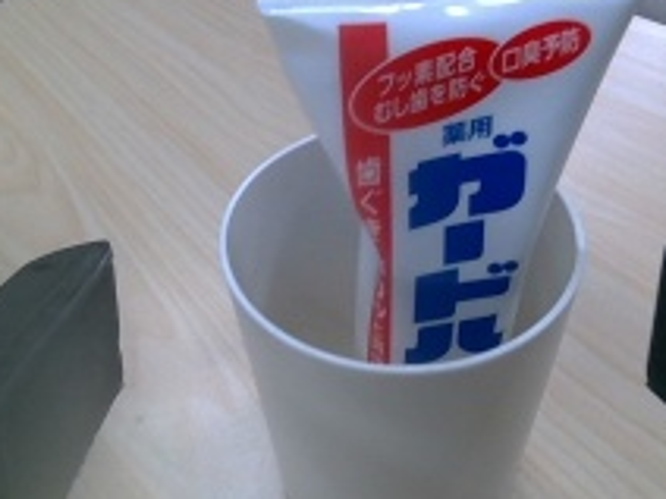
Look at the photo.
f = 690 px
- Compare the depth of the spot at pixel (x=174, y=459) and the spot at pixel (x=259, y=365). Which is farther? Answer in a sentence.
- I think the spot at pixel (x=174, y=459).
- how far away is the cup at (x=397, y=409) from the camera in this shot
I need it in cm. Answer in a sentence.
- It's roughly 12.6 cm from the lens.
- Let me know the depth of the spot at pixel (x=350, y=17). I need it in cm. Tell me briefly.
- Depth: 10.3 cm.
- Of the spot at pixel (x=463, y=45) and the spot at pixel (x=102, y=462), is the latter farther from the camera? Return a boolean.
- true
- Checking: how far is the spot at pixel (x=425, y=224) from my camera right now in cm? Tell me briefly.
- About 11.7 cm.
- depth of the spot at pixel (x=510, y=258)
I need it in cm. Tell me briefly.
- Maybe 12.1 cm.
